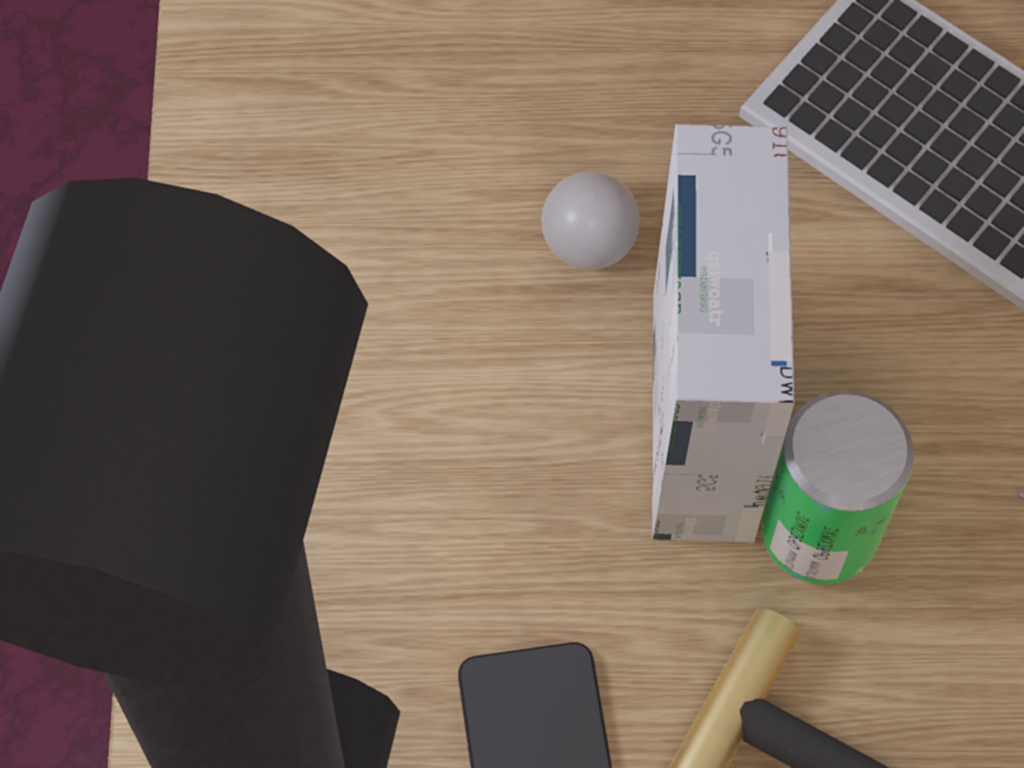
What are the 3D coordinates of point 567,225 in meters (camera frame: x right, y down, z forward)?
(0.032, -0.090, 1.254)

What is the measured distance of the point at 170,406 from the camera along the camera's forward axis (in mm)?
556

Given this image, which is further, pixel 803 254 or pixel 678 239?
pixel 803 254

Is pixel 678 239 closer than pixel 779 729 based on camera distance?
Yes

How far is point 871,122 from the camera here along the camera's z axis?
51.92 inches

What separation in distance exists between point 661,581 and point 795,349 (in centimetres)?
16.3

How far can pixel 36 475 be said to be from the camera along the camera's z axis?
21.50 inches

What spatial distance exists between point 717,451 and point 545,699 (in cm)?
17.6

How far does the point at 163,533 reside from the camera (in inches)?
21.49

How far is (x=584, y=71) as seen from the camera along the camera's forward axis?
1.35 m

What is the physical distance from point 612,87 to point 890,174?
0.18 metres

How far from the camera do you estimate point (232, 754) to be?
2.519 ft

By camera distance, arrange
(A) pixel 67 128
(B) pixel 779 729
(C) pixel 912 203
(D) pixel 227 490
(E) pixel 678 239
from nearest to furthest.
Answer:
(D) pixel 227 490
(E) pixel 678 239
(B) pixel 779 729
(C) pixel 912 203
(A) pixel 67 128

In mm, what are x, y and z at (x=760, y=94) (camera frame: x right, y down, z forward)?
(150, -175, 1330)

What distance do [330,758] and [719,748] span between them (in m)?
0.33

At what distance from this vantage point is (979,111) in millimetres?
1322

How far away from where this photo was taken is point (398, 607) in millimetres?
1212
